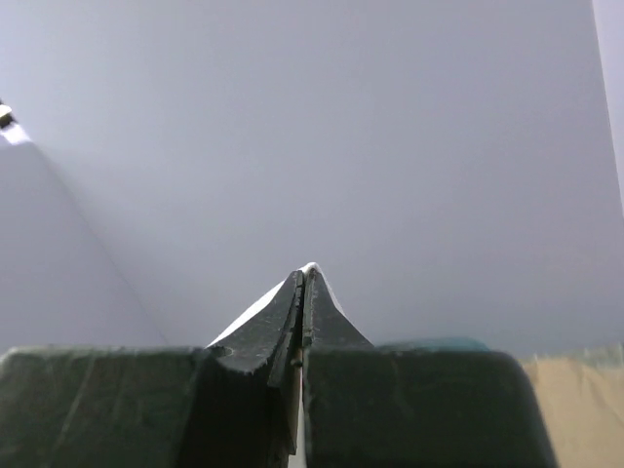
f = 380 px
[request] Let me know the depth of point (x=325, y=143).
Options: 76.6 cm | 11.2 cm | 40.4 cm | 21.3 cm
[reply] 76.6 cm
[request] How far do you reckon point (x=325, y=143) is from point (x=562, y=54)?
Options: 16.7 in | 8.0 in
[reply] 16.7 in
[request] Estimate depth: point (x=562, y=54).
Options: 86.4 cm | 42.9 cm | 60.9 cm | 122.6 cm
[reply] 60.9 cm
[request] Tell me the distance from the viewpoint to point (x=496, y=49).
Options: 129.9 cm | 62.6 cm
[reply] 62.6 cm
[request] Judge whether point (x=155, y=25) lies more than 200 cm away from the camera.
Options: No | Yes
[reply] No
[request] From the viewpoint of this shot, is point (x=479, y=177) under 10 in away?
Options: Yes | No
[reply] No
